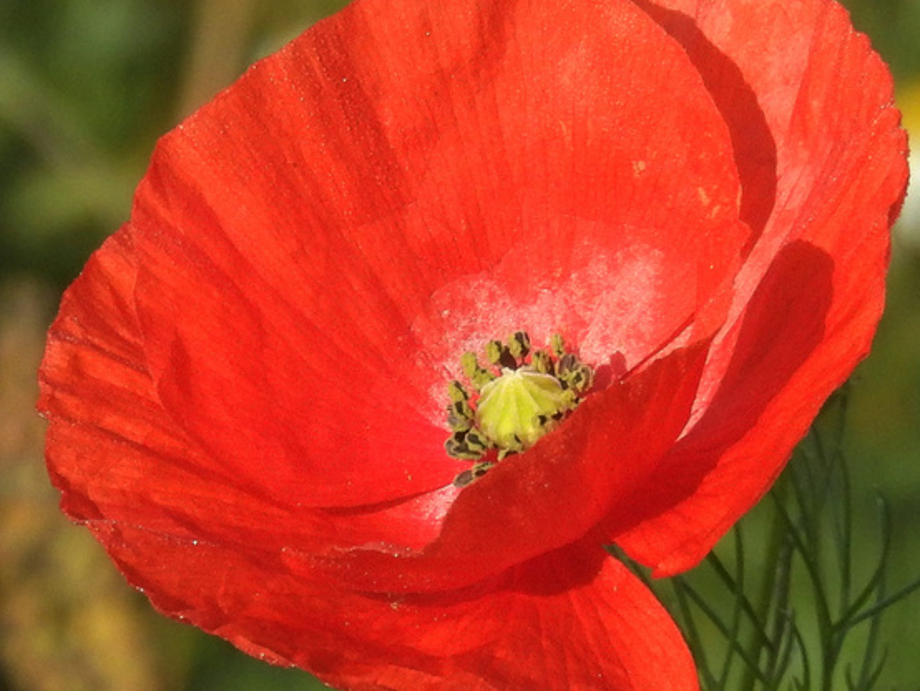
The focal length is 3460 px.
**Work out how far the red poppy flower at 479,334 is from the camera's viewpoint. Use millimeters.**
About 291 mm.

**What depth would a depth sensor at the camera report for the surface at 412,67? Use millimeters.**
About 280 mm.

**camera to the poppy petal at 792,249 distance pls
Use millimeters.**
About 259 mm.

